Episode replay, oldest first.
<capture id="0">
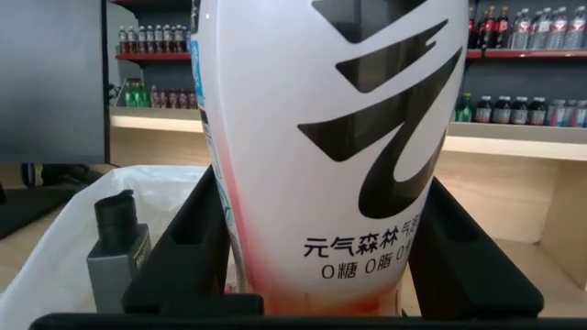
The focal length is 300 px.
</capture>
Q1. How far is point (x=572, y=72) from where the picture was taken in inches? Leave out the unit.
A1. 61.6

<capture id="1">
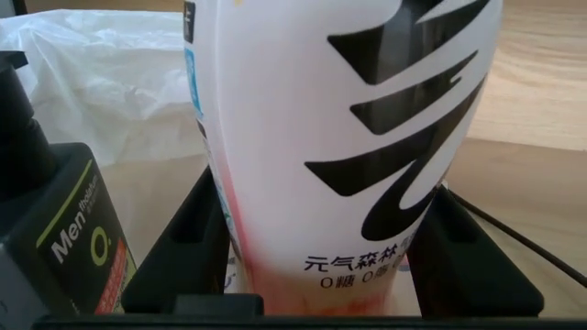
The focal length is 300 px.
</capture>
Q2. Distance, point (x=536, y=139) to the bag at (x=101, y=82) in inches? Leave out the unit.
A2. 17.2

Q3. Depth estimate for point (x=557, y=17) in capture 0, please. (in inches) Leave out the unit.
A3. 56.4

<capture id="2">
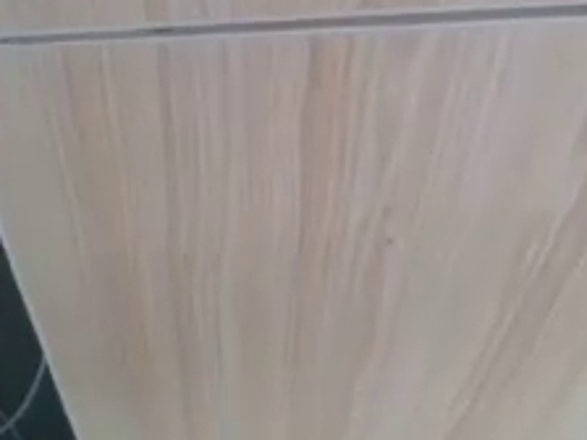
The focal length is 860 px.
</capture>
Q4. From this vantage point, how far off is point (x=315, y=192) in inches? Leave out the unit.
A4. 17.5

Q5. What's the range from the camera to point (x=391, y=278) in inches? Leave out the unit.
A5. 21.2

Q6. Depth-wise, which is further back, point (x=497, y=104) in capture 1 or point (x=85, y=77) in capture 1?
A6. point (x=497, y=104) in capture 1

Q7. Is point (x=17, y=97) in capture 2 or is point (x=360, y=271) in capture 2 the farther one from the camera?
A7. point (x=360, y=271) in capture 2

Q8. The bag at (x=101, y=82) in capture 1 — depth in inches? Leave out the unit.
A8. 6.4

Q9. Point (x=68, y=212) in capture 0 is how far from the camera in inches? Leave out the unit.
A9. 11.8

